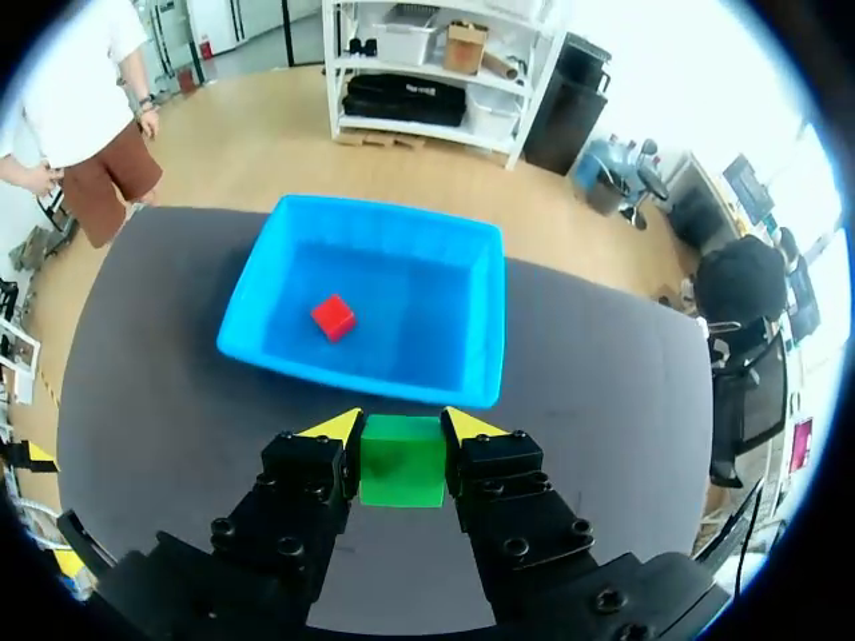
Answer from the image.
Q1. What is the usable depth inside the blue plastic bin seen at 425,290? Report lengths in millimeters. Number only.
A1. 71

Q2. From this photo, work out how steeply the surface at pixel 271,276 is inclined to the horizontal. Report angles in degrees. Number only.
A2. 90

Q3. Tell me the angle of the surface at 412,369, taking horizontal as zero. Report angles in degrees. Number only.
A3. 1

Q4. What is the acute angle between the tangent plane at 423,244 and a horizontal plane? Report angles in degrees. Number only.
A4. 86

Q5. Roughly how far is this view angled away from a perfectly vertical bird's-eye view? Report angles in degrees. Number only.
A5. 24

